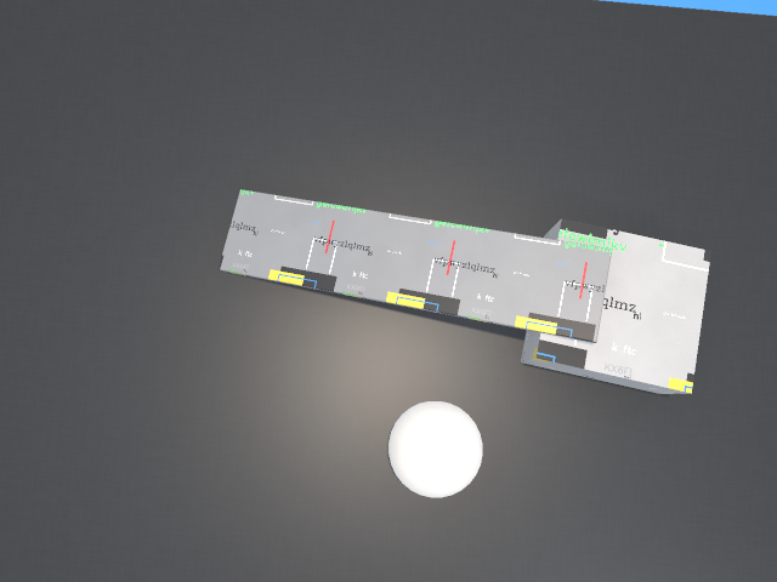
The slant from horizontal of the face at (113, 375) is 0°.
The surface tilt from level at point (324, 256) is 11°.
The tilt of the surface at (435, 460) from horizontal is 10°.
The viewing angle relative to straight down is 10°.
